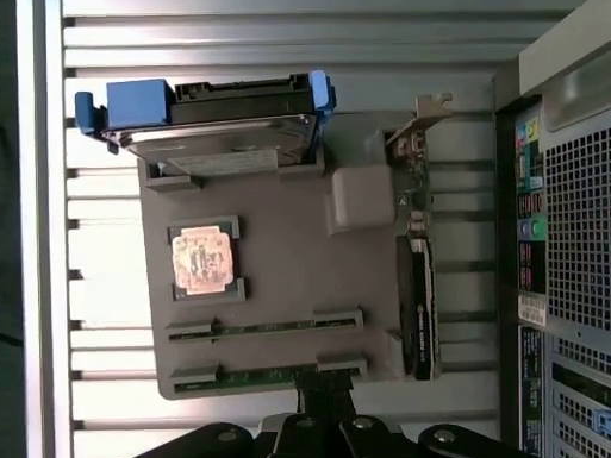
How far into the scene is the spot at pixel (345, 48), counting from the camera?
Roughly 37.4 cm from the viewpoint.
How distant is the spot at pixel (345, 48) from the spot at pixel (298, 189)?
I'd say 12.0 cm.
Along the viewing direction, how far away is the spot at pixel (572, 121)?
Approximately 28.6 cm.
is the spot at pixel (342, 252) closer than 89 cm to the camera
Yes.
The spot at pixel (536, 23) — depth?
37.9 cm.
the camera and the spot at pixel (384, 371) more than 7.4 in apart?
Yes.
